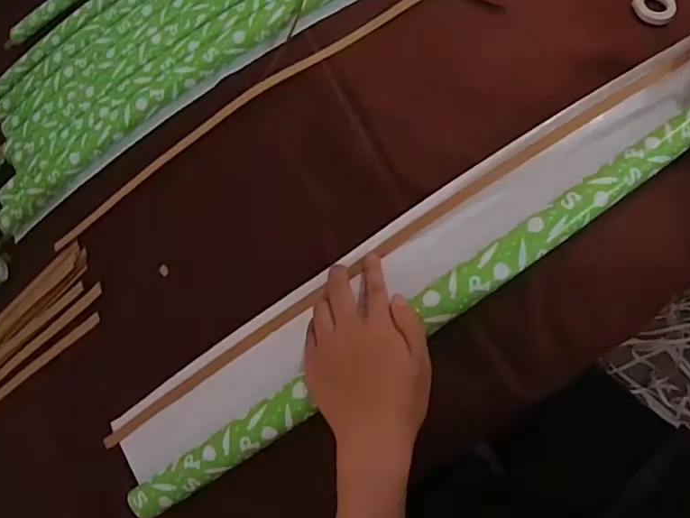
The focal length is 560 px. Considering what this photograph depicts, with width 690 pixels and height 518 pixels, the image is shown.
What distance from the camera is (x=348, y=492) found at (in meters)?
0.355

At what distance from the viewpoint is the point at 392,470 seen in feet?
1.160

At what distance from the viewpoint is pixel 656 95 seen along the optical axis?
0.409m

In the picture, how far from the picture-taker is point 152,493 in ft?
1.366

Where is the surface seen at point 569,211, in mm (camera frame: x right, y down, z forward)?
(167, -35, 388)

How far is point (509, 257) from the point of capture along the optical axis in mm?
394

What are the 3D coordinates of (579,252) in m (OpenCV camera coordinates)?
(0.174, -0.004, 0.389)

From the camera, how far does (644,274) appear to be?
379mm

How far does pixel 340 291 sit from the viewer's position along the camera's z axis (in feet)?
1.341

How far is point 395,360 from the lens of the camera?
0.370 meters

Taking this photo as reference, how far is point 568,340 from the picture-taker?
38.9cm

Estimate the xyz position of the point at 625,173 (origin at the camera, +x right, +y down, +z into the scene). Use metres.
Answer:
(0.213, -0.066, 0.383)
